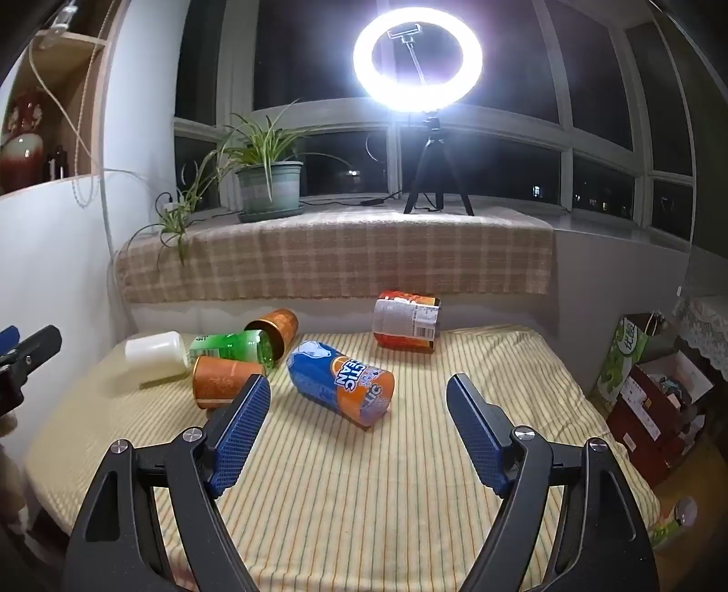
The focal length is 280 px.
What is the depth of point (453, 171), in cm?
45.3
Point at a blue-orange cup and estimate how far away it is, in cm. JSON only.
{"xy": [341, 383], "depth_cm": 28.1}
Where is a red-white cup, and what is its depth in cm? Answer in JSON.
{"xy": [407, 321], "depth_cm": 39.3}
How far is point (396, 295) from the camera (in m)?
0.417
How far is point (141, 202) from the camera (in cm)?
54.0
